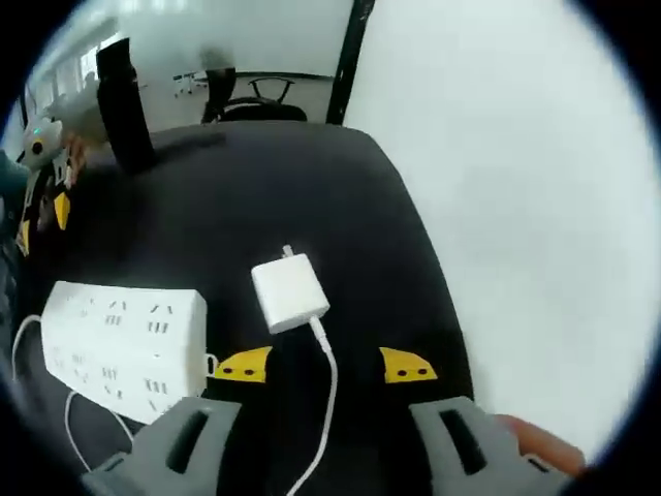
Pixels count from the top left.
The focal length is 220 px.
Input: Let me know the depth of the spot at pixel (x=184, y=240). (Unit: centimetres) Leave out the unit.
Output: 18.0
Input: Which is further off, the spot at pixel (x=316, y=299) or the spot at pixel (x=417, y=249)?
Output: spot at pixel (x=417, y=249)
Input: Of the two, the spot at pixel (x=243, y=141) and the spot at pixel (x=447, y=355), which is closest to the camera?
Output: spot at pixel (x=447, y=355)
Input: Is the spot at pixel (x=182, y=299) more in the foreground than the spot at pixel (x=465, y=363)?
Output: yes
Input: Estimate the real-world distance between the spot at pixel (x=465, y=363) and the spot at pixel (x=316, y=299). (Unit: centimetres) Leave out the unit.
Output: 16.2
Input: Say how far the spot at pixel (x=417, y=249) is from the spot at pixel (x=243, y=141). (Unit: centimetres) Leave out the unit.
Output: 29.7
